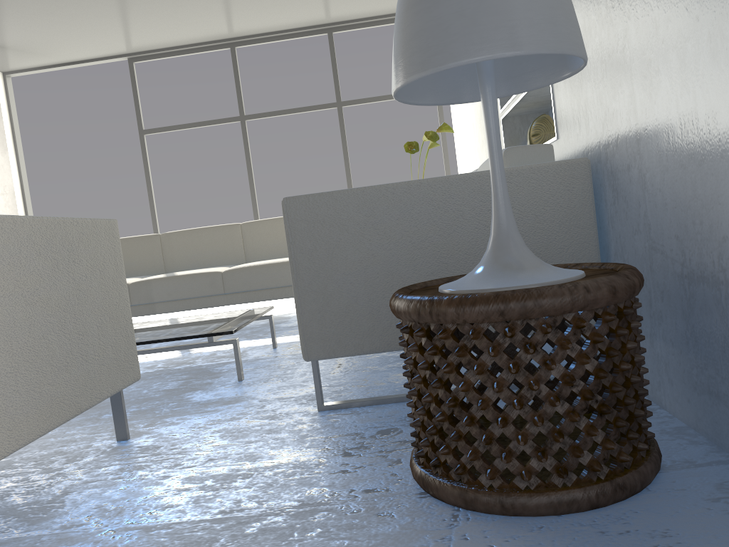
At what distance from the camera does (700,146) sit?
1086mm

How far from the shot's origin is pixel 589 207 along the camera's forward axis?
63.4 inches

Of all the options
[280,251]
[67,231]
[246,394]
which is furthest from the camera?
[280,251]

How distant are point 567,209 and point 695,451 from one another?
2.22 feet

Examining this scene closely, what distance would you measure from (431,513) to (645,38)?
993 millimetres

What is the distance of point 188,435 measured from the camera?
1672 mm

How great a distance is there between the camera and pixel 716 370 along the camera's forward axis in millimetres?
1128

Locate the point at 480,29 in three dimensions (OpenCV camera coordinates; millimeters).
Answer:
(181, -379, 982)

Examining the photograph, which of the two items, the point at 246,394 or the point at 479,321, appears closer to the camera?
the point at 479,321

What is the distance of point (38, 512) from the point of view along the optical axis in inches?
49.8

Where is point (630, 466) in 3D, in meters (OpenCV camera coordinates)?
(0.43, 0.31, 1.02)

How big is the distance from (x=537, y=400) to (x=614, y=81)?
0.75 meters

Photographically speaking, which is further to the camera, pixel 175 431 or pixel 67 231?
pixel 175 431

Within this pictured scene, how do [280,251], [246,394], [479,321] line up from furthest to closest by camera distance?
1. [280,251]
2. [246,394]
3. [479,321]

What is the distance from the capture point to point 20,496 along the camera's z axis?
1374 mm

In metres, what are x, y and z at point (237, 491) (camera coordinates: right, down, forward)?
(-0.25, 0.43, 1.24)

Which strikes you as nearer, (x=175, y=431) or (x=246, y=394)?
(x=175, y=431)

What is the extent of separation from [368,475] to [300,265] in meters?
0.62

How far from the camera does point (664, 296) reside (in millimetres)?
1316

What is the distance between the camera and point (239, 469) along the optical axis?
137cm

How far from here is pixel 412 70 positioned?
105cm

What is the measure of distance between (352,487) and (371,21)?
5599mm

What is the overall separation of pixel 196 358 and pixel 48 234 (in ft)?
5.37
